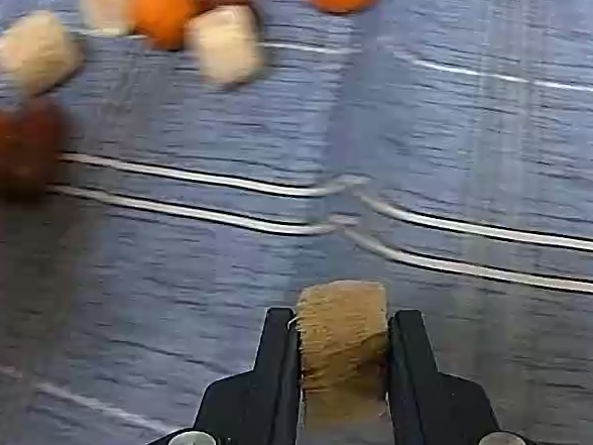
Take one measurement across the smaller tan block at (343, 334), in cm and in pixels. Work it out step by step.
True span ≈ 2.7 cm
Edge pixels: (338, 280), (351, 418)
Span in the image = √((351 − 338)² + (418 − 280)²) = 139 px
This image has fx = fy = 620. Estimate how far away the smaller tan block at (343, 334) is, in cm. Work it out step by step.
Depth = focal length × true span ÷ span in the image = 620 × 2.7 ÷ 139 = 12.0 cm
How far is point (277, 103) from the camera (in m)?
0.236
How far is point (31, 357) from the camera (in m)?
0.178
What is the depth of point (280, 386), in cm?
9.2
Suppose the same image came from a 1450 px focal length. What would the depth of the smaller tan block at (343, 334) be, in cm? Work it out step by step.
Depth = focal length × true span ÷ span in the image = 1450 × 2.7 ÷ 139 = 28.2 cm
